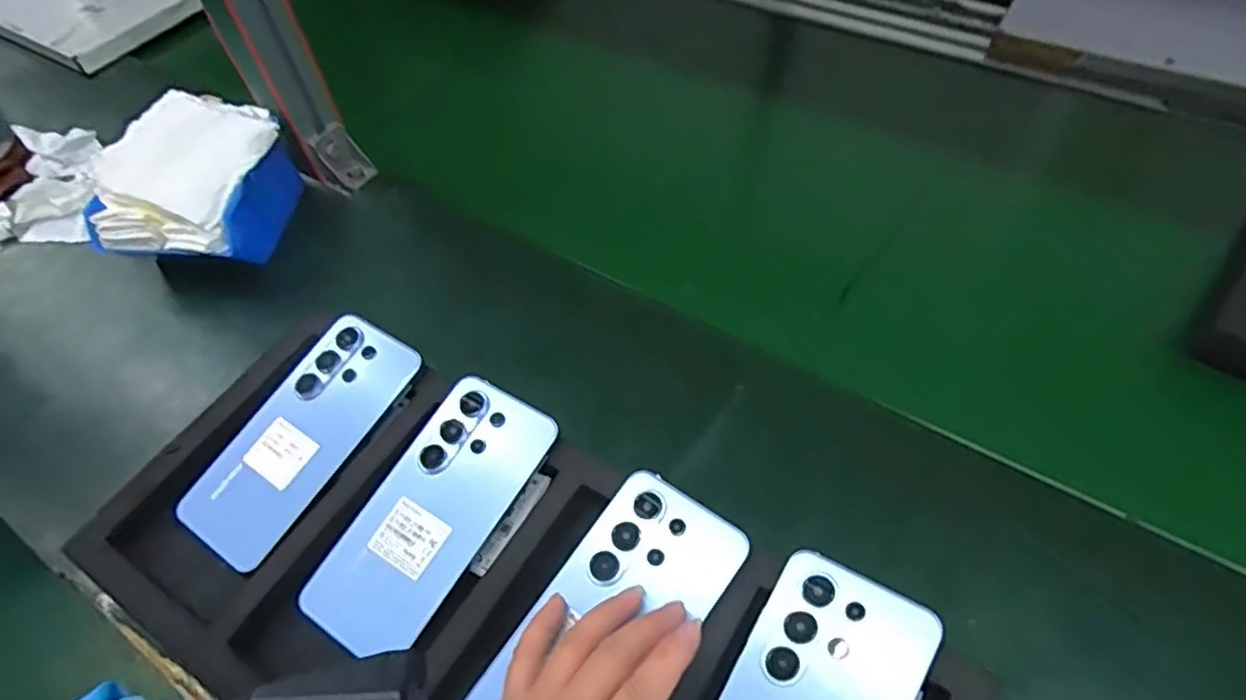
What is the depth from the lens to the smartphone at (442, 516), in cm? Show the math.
Edge pixels: (518, 399), (341, 644)
Real span across the view ≈ 17.8 cm
Apparent span = √((518 - 341)² + (644 - 399)²) = 302 px
Focal length ≈ 680 px
Distance = focal length × real span / apparent span = 680 × 17.8 / 302 = 40.1 cm
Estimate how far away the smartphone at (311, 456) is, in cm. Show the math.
Edge pixels: (386, 332), (208, 547)
Real span across the view ≈ 17.9 cm
Apparent span = √((386 - 208)² + (547 - 332)²) = 279 px
Distance = focal length × real span / apparent span = 680 × 17.9 / 279 = 43.6 cm
